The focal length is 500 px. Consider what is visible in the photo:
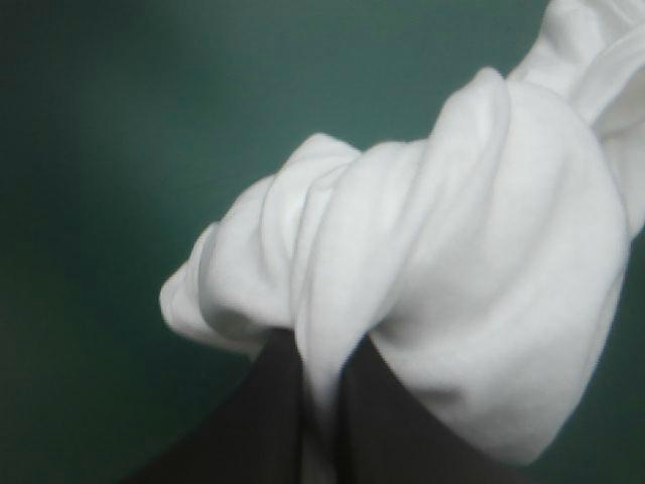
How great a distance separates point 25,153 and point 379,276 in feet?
1.272

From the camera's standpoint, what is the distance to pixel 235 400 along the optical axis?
0.079 metres

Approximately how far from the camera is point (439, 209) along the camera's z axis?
116 mm

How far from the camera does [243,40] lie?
0.413m

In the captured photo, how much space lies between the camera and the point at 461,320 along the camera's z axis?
0.117m

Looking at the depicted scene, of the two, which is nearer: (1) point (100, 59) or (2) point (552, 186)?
(2) point (552, 186)

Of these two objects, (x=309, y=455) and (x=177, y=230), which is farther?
(x=177, y=230)

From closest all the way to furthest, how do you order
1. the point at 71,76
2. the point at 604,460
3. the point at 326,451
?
the point at 326,451 → the point at 604,460 → the point at 71,76

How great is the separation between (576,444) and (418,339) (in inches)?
9.94

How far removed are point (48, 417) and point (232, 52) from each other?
0.983 ft

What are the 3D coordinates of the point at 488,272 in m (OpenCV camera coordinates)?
(0.040, 0.013, 0.119)

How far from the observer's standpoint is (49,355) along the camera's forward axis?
34.8 cm

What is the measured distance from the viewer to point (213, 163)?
38.2 cm

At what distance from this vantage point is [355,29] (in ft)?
1.327

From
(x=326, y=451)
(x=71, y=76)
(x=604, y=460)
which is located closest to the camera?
(x=326, y=451)

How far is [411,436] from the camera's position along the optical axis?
0.227 ft

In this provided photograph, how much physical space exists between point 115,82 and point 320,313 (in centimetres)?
37.7

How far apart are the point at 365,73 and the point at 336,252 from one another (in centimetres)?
31.1

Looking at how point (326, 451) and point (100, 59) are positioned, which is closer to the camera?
point (326, 451)

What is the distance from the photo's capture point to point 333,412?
0.322 feet

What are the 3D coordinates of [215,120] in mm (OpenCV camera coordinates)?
(-81, -76, 393)

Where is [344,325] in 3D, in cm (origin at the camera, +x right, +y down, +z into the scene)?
(0.5, 2.2, 10.4)
